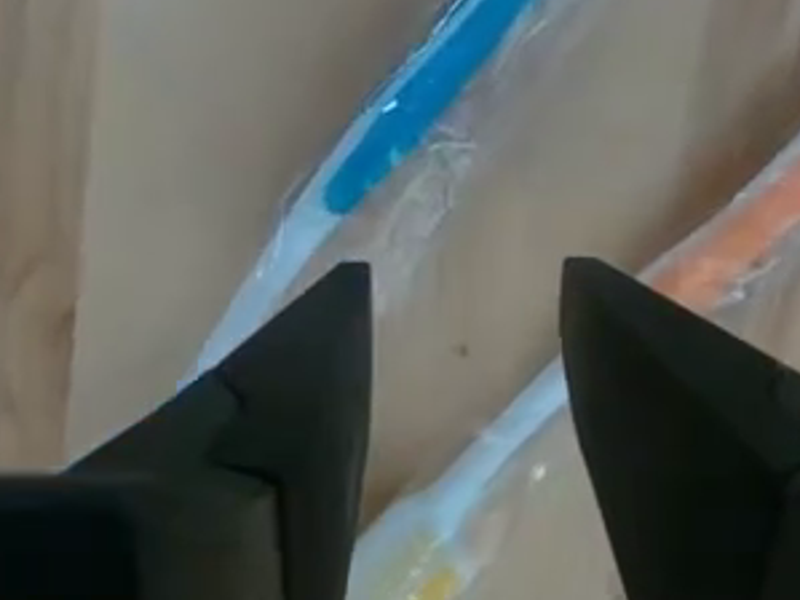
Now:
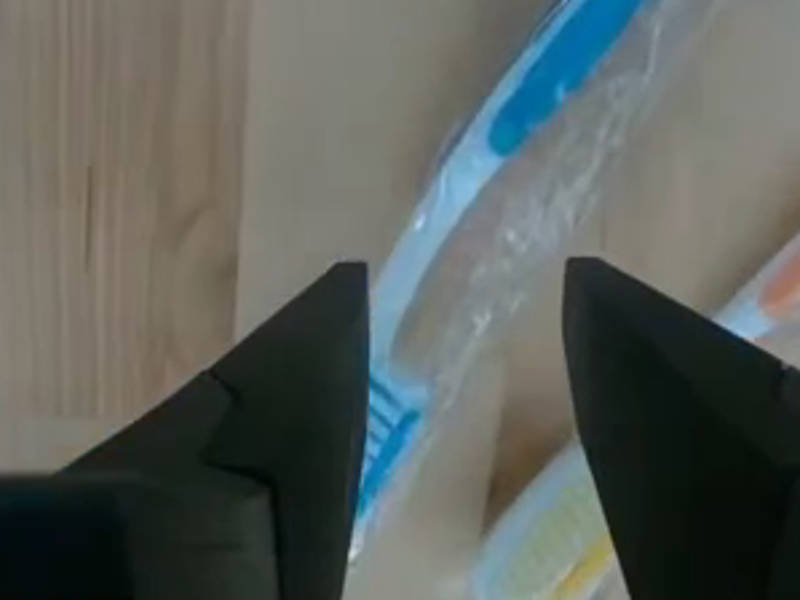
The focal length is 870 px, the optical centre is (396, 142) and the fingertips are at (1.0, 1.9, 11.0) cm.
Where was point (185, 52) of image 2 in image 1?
[25, 100]
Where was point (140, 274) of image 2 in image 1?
out of view
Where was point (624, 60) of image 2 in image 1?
[456, 127]
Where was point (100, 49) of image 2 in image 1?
out of view
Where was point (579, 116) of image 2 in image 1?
[413, 179]
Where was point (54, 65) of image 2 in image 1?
out of view
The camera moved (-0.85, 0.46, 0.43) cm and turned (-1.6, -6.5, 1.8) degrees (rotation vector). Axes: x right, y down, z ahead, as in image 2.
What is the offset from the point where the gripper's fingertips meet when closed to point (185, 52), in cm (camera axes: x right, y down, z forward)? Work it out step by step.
In image 1: (25, 100)
Lens distortion: small
Corrected for the turn = (25, 100) rotated by (1.6, 6.5, -1.8) degrees = (135, 87)
Disparity in x = 135 - 185 = -50 px
Pixels from centre = 135 - 396 = -261 px
Depth = (focal length · move right - pixels from centre · move ahead) / disparity = (870 · (-0.85) - (-261) · 0.43) / (-50) = (-739.5 - (-112.23)) / (-50) = -627.27 / (-50) = 12.5 cm
Right of the camera = (x - centre x) · depth / focal length = (185 - 396) · 12.5 / 870 = -3.0 cm
Down from the camera = (y - centre y) · depth / focal length = (52 - 142) · 12.5 / 870 = -1.3 cm
Offset = (right, down, depth) - fingertips = (-3.0, -1.3, 12.5) - (1.0, 1.9, 11.0) = (-4.0, -3.2, 1.5) cm
Between the fingers? no
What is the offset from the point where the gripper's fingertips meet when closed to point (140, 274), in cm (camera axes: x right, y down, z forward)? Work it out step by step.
In image 1: out of view, so can't triangulate
Depth by eye ≈ 12.7 cm
Right of the camera = (x - centre x) · depth / focal length = (140 - 396) · 12.7 / 870 = -3.7 cm
Down from the camera = (y - centre y) · depth / focal length = (274 - 142) · 12.7 / 870 = 1.9 cm
Offset = (right, down, depth) - fingertips = (-3.7, 1.9, 12.7) - (1.0, 1.9, 11.0) = (-4.7, 0.0, 1.7) cm
Between the fingers? no
